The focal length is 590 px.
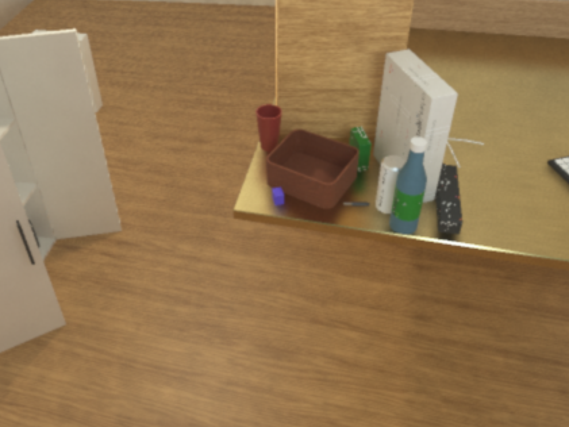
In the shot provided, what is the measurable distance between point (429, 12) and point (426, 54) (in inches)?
7.66

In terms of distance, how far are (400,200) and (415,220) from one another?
2.65 inches

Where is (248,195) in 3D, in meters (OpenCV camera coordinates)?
(-0.089, -0.046, 1.401)

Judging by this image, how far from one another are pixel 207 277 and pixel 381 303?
0.637 metres

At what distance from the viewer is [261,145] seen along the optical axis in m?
1.517

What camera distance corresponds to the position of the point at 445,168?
1424mm

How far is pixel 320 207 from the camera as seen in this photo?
137.4cm

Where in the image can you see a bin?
[315, 164]

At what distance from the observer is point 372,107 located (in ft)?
4.936

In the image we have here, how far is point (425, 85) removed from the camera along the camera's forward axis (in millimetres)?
1214

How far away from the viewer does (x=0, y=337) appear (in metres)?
1.925

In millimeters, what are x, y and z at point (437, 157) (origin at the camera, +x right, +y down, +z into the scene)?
(328, -125, 1303)

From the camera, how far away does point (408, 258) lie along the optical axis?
231.5 cm

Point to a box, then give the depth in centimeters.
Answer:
[414,114], 126.4 centimeters

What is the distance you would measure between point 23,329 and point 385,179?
1370 mm

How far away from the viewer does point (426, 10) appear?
6.475ft
